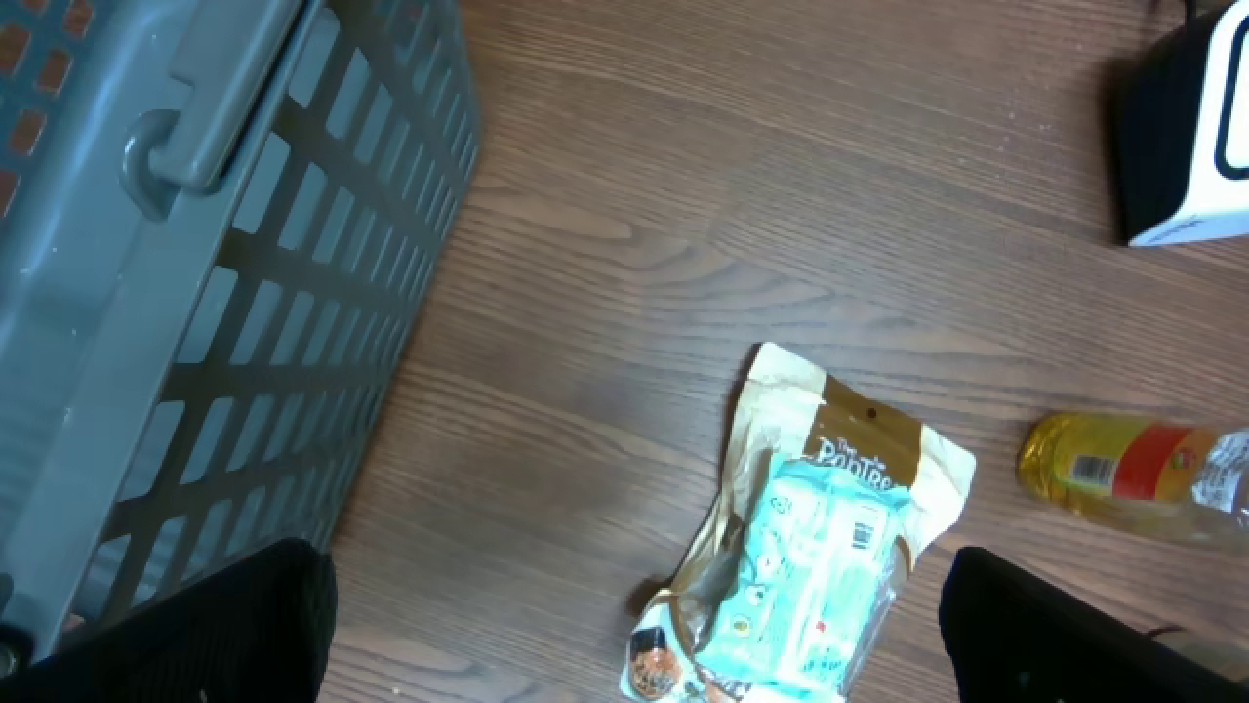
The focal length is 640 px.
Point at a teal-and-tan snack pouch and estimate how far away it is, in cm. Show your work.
Pixel: (820, 528)
Edge pixels: (703, 522), (891, 603)
Apparent span = √((891 − 703)² + (603 − 522)²) = 205 px
Real span ≈ 11.3 cm
Distance = focal length × real span ÷ apparent span = 640 × 11.3 ÷ 205 = 35.3 cm
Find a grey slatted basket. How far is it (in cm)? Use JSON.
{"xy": [176, 293], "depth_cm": 14.0}
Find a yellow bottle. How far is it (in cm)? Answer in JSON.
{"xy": [1144, 469], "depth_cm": 31.1}
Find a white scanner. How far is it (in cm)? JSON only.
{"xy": [1191, 127], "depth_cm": 34.0}
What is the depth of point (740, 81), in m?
0.41
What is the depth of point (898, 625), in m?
0.39
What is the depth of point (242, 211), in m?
0.16
